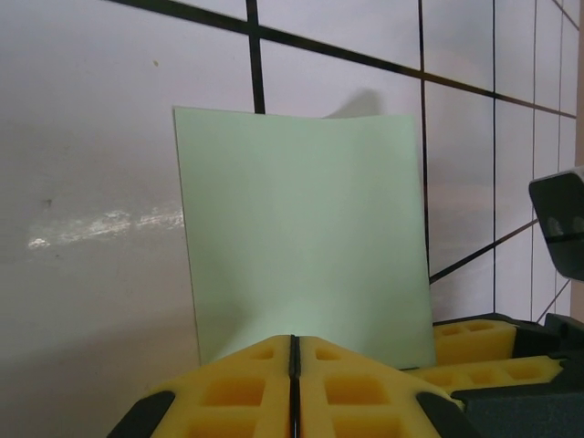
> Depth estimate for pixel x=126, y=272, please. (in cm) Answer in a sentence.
The image puts pixel x=126, y=272 at a depth of 8.0cm.
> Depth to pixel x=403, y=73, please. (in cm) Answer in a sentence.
Relative to the camera, pixel x=403, y=73 sits at a depth of 15.6cm.
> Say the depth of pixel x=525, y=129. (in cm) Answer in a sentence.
Relative to the camera, pixel x=525, y=129 sits at a depth of 29.0cm.
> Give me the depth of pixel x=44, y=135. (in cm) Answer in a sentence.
The depth of pixel x=44, y=135 is 6.9cm.
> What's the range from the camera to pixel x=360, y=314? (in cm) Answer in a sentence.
The image puts pixel x=360, y=314 at a depth of 13.7cm.
